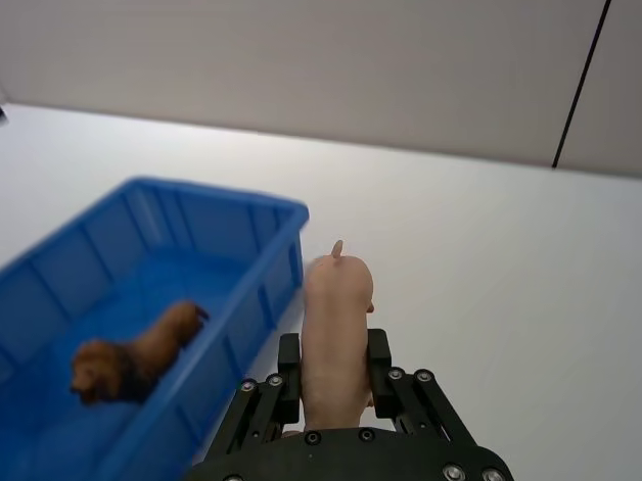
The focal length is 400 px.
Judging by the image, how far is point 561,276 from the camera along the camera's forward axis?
0.33 meters

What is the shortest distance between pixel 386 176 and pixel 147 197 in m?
0.26

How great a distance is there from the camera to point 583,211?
385mm

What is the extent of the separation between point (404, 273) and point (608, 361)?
15.4 cm

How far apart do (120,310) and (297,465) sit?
0.899ft

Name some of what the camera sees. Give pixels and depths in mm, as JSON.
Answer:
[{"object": "blue box", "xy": [222, 194], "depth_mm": 333}, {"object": "pale pink pig doll", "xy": [335, 324], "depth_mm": 163}]

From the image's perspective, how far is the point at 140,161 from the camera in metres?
0.54

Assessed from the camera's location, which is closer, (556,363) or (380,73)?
(556,363)

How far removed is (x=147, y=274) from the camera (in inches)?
14.26

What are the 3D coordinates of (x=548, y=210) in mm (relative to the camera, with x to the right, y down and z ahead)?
(222, -29, 391)

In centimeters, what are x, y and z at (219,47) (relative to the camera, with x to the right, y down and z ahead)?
(-13.6, -25.9, 53.7)

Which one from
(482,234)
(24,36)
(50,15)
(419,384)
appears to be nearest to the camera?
(419,384)

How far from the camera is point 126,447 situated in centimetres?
17.3

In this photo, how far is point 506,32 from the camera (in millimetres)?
400

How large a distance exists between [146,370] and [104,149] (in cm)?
45.4

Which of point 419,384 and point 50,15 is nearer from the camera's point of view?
point 419,384

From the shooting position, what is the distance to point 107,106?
68.2 cm

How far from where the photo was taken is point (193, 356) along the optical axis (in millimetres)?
208
